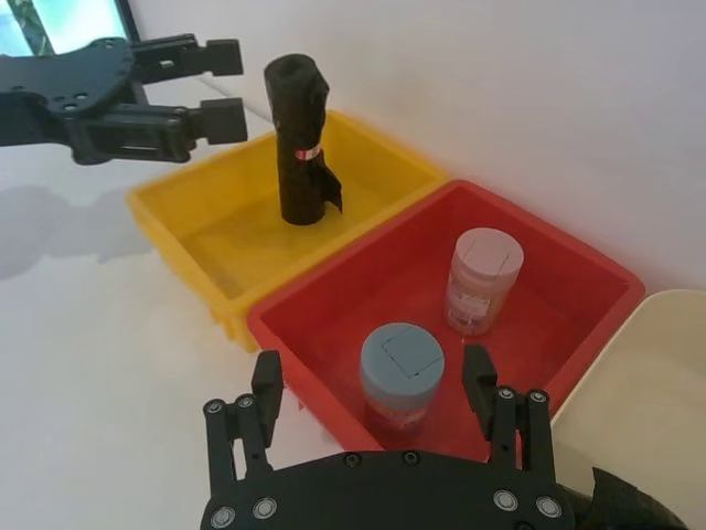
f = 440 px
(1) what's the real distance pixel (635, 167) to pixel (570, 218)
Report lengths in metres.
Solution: 0.068 metres
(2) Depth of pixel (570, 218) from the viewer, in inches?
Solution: 14.3 inches
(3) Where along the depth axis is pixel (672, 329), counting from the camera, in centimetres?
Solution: 32.5 centimetres
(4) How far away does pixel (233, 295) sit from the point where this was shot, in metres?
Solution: 0.391 metres
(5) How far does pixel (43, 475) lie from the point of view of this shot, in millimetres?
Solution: 295 millimetres
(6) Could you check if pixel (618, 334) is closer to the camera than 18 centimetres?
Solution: No
